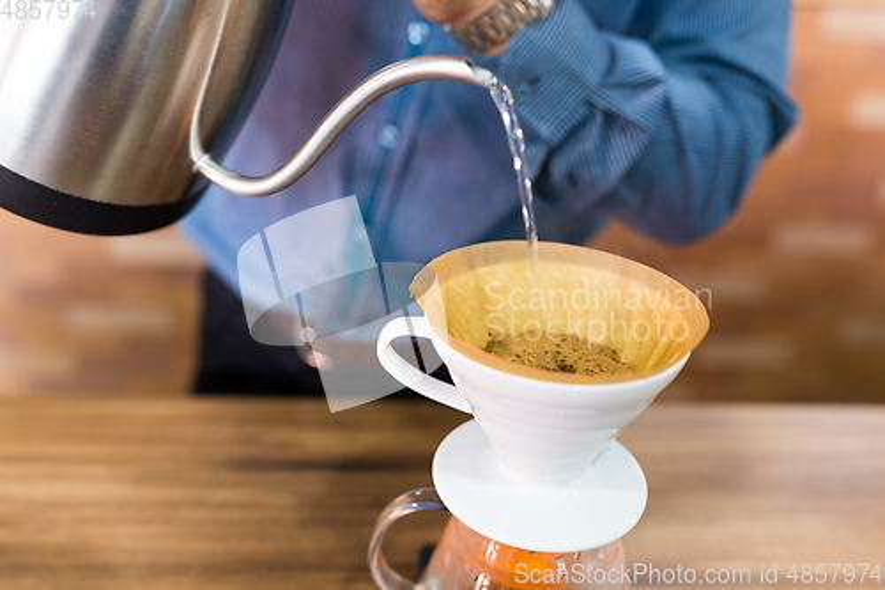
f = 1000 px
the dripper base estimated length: 8.9 cm
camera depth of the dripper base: 42.2 cm
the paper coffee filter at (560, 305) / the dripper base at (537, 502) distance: 8.4 cm
